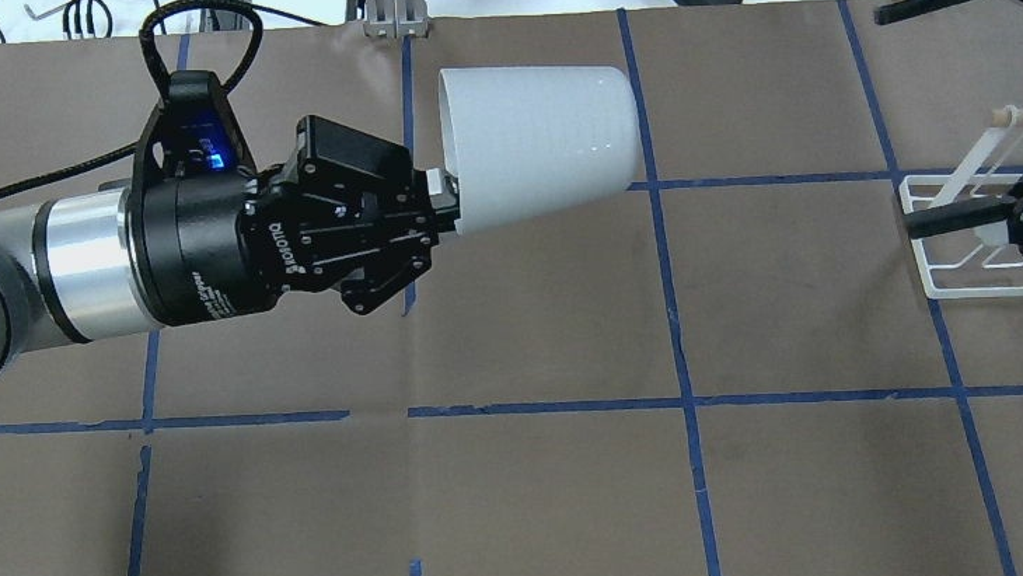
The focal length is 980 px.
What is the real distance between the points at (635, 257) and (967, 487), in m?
0.350
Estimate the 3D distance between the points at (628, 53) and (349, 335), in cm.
44.2
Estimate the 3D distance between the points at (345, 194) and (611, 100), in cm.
13.3
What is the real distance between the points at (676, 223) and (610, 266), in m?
0.081
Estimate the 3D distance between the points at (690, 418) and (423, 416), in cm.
23.5
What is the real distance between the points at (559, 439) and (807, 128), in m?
0.433
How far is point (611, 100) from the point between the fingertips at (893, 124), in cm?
12.4
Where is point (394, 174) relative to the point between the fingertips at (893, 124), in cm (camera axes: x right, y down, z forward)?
-21.8, 1.3, 3.4
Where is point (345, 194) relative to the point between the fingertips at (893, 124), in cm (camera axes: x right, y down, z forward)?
-24.2, 1.8, 5.2
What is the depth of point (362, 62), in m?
1.053
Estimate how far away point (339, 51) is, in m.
1.062
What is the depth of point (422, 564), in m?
0.826
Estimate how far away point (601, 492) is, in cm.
84.1
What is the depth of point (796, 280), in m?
0.914
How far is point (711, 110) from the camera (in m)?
1.001
